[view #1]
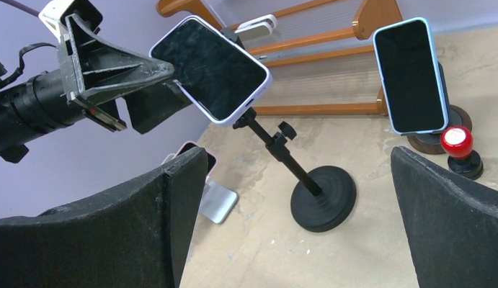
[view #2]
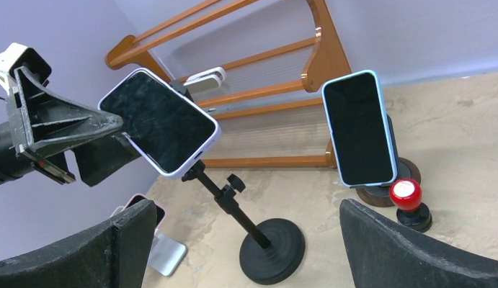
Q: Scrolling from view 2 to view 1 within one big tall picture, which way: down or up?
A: down
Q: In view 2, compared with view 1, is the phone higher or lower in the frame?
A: lower
